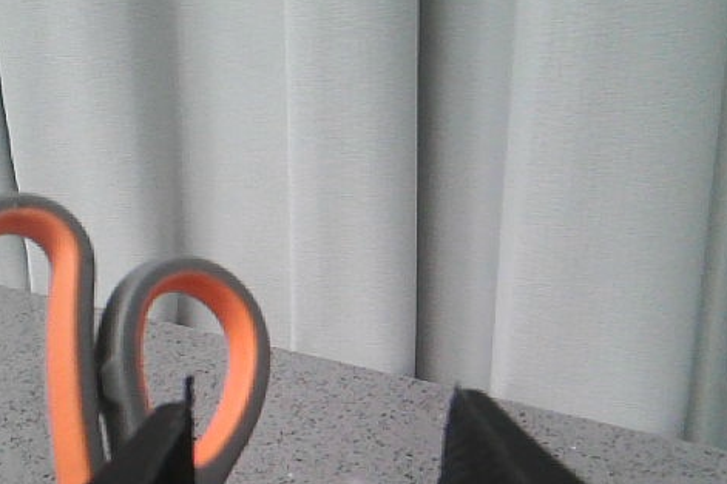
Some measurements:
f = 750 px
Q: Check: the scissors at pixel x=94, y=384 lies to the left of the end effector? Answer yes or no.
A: Yes
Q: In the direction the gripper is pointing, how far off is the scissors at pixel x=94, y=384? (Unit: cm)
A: 2.3cm
